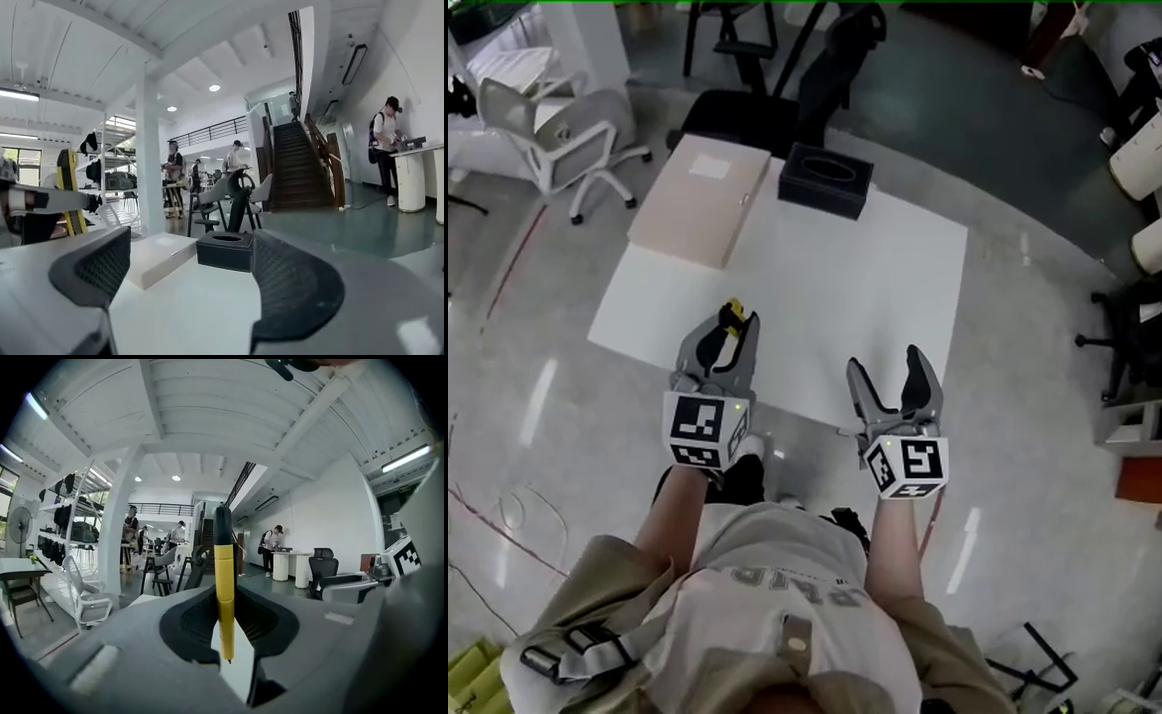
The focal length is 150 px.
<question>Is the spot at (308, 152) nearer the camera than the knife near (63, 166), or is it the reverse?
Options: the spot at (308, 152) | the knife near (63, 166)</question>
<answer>the knife near (63, 166)</answer>
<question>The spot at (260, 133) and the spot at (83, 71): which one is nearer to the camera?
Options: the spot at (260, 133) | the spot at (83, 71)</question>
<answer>the spot at (83, 71)</answer>
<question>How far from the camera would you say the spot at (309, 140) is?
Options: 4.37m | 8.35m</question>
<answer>4.37m</answer>
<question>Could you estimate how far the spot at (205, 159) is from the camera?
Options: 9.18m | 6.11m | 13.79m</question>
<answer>6.11m</answer>
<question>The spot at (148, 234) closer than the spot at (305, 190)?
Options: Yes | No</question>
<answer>Yes</answer>
